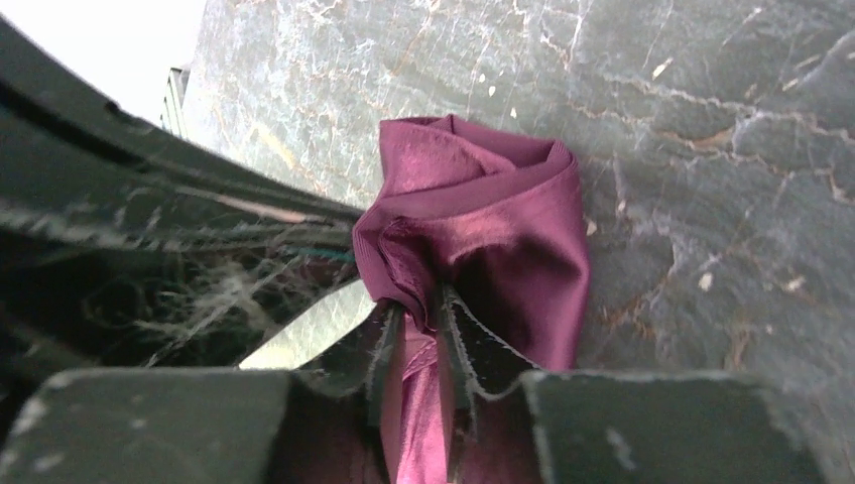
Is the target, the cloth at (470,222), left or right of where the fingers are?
The cloth at (470,222)? right.

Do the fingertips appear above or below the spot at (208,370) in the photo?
In the photo, the fingertips are above the spot at (208,370).

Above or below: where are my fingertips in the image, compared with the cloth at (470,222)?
The fingertips appear below the cloth at (470,222) in the image.

